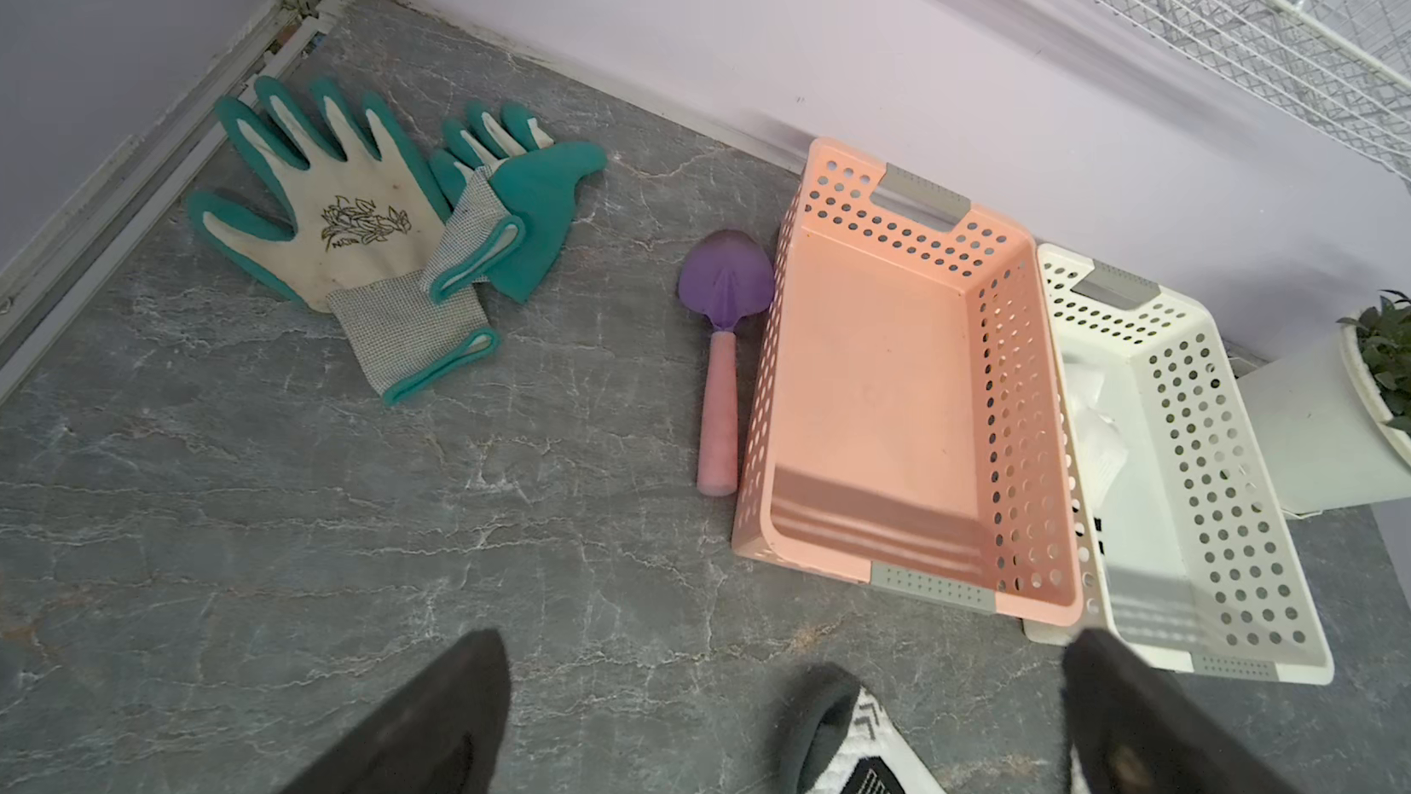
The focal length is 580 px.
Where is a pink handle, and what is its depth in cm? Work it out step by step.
Position in the image: (719, 422)
Edge pixels: (717, 496), (724, 331)
Apparent span = sqrt((724 - 717)^2 + (496 - 331)^2) = 165 px
True span ≈ 10.3 cm
Distance = focal length * true span / apparent span = 580 * 10.3 / 165 = 36.2 cm
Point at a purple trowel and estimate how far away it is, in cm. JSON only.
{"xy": [725, 284], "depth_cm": 42.2}
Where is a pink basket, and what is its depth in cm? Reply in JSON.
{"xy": [906, 458], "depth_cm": 44.1}
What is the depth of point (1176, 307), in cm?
53.3
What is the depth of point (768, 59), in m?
0.497
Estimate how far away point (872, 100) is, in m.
0.515
